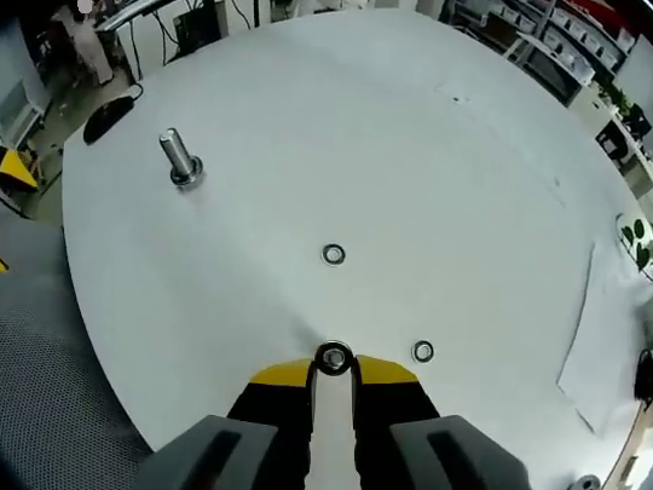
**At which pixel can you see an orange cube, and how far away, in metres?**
I can't answer that: there isn't an orange cube in the photo.

**The point at (231, 97) is how far from the camera? Reply in plain English.**
It's 0.303 m away.

